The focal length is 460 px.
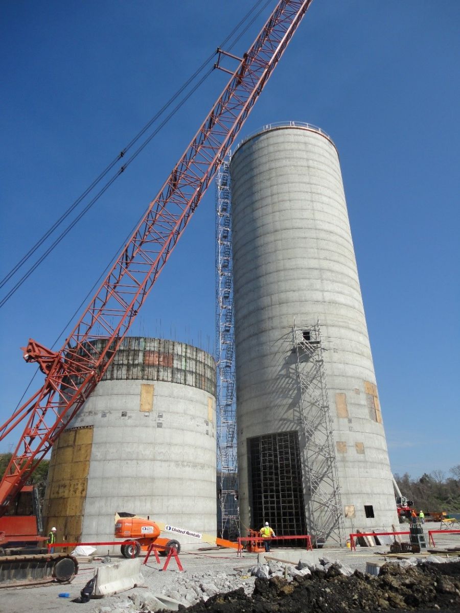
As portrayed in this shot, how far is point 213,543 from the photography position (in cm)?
2802

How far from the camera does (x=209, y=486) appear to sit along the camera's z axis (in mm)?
35250

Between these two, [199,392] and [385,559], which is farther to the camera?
[199,392]

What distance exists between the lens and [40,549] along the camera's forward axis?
26328 millimetres

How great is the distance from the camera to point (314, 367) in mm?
35500

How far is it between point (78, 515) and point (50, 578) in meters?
14.6

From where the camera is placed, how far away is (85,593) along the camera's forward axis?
13.6 meters

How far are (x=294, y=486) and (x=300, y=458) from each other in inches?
87.9

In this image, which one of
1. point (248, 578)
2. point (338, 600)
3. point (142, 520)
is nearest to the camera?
point (338, 600)

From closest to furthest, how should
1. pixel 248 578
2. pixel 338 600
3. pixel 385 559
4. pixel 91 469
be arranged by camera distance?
pixel 338 600
pixel 248 578
pixel 385 559
pixel 91 469

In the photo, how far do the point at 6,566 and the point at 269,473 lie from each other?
73.3ft

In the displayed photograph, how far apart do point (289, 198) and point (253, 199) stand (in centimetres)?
364

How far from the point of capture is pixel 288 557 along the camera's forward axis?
814 inches

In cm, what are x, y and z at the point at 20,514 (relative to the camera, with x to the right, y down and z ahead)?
(-1588, 1576, 3462)

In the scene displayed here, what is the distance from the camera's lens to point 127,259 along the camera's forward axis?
120ft

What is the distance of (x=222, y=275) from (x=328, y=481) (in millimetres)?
28102

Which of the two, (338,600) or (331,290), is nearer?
(338,600)

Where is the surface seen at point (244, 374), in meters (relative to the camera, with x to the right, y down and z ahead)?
(1.21, 5.83, 39.28)

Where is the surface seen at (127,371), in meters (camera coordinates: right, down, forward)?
(-7.80, 4.90, 34.56)

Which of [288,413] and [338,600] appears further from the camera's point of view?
[288,413]

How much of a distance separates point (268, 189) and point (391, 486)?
27262 millimetres

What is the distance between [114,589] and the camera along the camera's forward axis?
1428cm

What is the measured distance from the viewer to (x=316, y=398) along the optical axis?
3456cm
